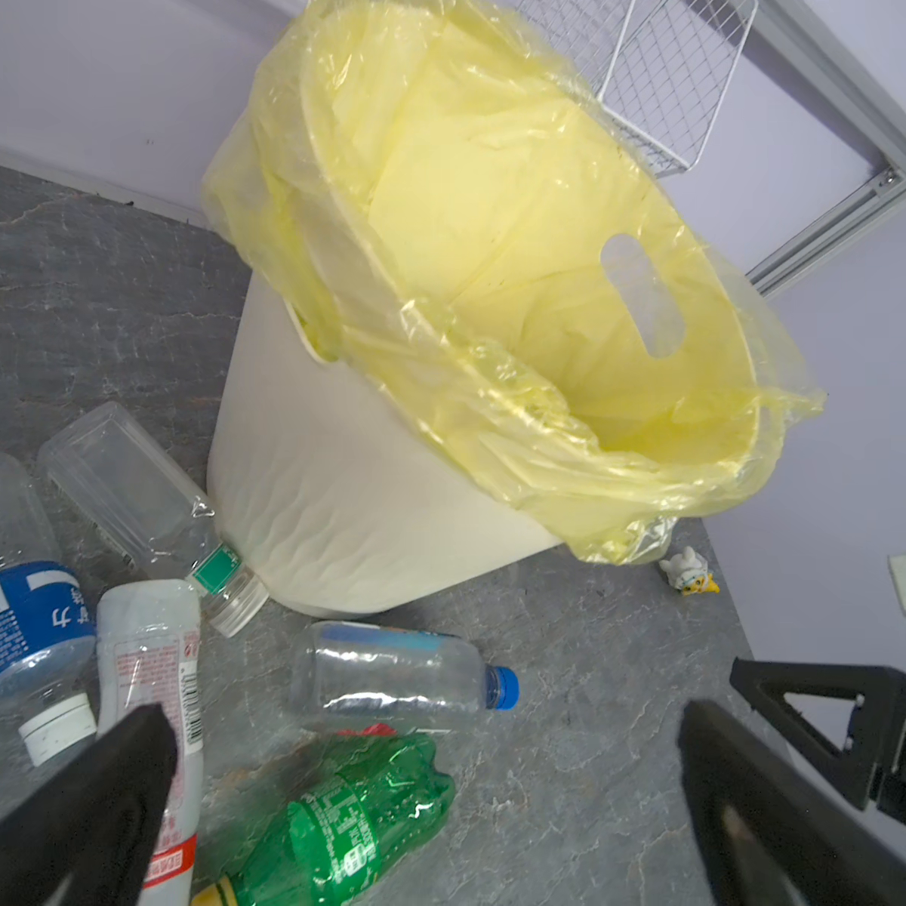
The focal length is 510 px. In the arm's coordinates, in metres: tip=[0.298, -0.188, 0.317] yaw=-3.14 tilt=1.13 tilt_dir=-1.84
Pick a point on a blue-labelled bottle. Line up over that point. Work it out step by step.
Blue-labelled bottle: pixel (16, 620)
Where the gripper would land: (164, 792)
Gap right in the image ≈ -0.098 m
Gap up in the image ≈ 0.067 m
Image right, in the arm's axes = (cos(yaw), sin(yaw)) = (cos(-3.14), sin(-3.14)) = (-1.000, -0.002)
Image up, in the arm's axes = (-sin(yaw), cos(yaw)) = (0.002, -1.000)
Move = gap right * image right + gap up * image up = -0.098 * (-1.000, -0.002) + 0.067 * (0.002, -1.000) = (0.098, -0.067) m
Goal = tip + move = (0.298, -0.188) + (0.098, -0.067) = (0.396, -0.255) m
Distance to move = sqrt(0.098^2 + (-0.067)^2) = 0.119 m
Lined up to begin with (within 0.02 m)? 0.119 >= 0.02, so no
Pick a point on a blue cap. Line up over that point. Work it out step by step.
Blue cap: pixel (504, 690)
Where the gripper would land: (164, 792)
Gap right in the image ≈ 0.229 m
Gap up in the image ≈ 0.065 m
Image right, in the arm's axes = (cos(yaw), sin(yaw)) = (cos(-3.14), sin(-3.14)) = (-1.000, -0.002)
Image up, in the arm's axes = (-sin(yaw), cos(yaw)) = (0.002, -1.000)
Move = gap right * image right + gap up * image up = 0.229 * (-1.000, -0.002) + 0.065 * (0.002, -1.000) = (-0.229, -0.065) m
Goal = tip + move = (0.298, -0.188) + (-0.229, -0.065) = (0.069, -0.253) m
Distance to move = sqrt((-0.229)^2 + (-0.065)^2) = 0.238 m
Lined up to begin with (within 0.02 m)? 0.238 >= 0.02, so no
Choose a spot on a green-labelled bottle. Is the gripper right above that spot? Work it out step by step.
Green-labelled bottle: pixel (338, 838)
Where the gripper would land: (164, 792)
Gap right in the image ≈ 0.090 m
Gap up in the image ≈ -0.022 m
Image right, in the arm's axes = (cos(yaw), sin(yaw)) = (cos(-3.14), sin(-3.14)) = (-1.000, -0.002)
Image up, in the arm's axes = (-sin(yaw), cos(yaw)) = (0.002, -1.000)
Move = gap right * image right + gap up * image up = 0.090 * (-1.000, -0.002) + (-0.022) * (0.002, -1.000) = (-0.090, 0.022) m
Goal = tip + move = (0.298, -0.188) + (-0.090, 0.022) = (0.208, -0.166) m
Distance to move = sqrt((-0.090)^2 + 0.022^2) = 0.093 m
Lined up (within 0.02 m)? 0.093 >= 0.02, so no
